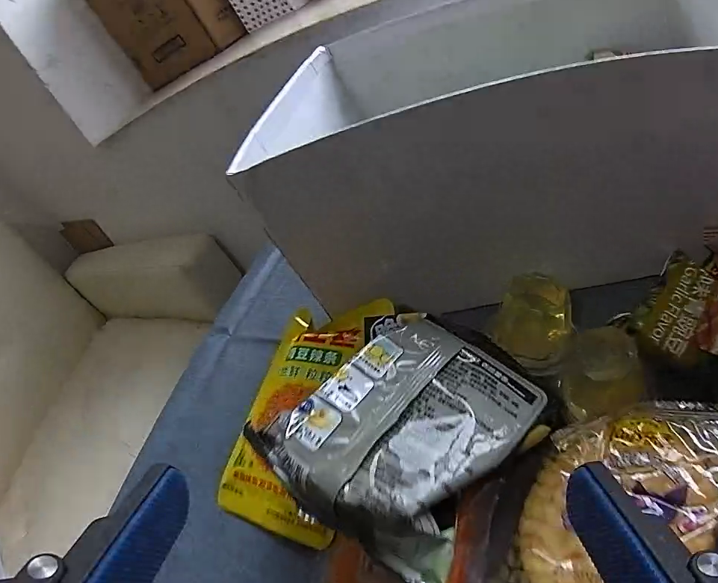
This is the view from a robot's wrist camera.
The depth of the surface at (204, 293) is 83 cm.
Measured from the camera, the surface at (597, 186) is 18 cm away.
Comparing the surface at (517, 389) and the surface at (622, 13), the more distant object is the surface at (622, 13).
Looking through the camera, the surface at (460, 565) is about 15 cm away.
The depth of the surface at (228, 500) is 23 cm.
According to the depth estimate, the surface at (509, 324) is 21 cm from the camera.
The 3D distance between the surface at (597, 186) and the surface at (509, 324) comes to 8 cm.
